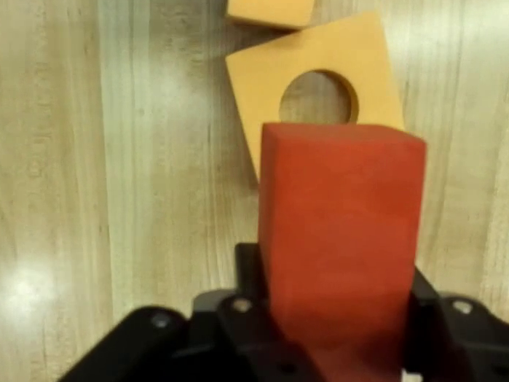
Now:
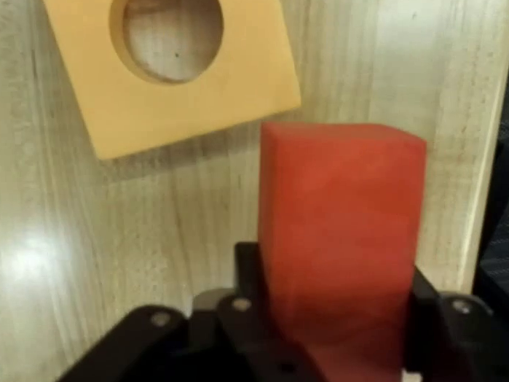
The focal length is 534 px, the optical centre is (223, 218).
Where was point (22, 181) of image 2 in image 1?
[192, 218]
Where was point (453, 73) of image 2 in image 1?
[508, 137]
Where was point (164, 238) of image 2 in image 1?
hidden
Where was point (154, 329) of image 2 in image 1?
on the gripper
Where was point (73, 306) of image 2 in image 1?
hidden
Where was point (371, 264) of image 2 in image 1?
moved
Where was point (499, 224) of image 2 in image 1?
hidden
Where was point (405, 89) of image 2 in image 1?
[474, 148]
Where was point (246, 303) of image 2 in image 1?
on the gripper
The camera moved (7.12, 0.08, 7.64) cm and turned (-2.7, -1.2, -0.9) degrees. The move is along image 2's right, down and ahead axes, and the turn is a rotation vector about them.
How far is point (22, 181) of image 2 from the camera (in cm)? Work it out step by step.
In image 1: (192, 218)
Lens distortion: small
Corrected for the turn = (192, 218) rotated by (2.7, 1.2, 0.9) degrees = (203, 192)
Disparity in x = 203 − 22 = 181 px
Pixels from centre = 203 − 223 = -20 px
Depth = (focal length × move right − pixels from centre × move ahead) / disparity = (534 × 7.12 − (-20) × 7.64) / 181 = (3802.08 − (-152.8)) / 181 = 3954.88 / 181 = 21.9 cm
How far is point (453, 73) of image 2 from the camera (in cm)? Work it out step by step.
In image 1: (508, 137)
Lens distortion: small
Corrected for the turn = (508, 137) rotated by (2.7, 1.2, 0.9) degrees = (526, 115)
Disparity in x = 526 − 453 = 73 px
Pixels from centre = 526 − 223 = 303 px
Depth = (focal length × move right − pixels from centre × move ahead) / disparity = (534 × 7.12 − 303 × 7.64) / 73 = (3802.08 − 2314.92) / 73 = 1487.16 / 73 = 20.4 cm
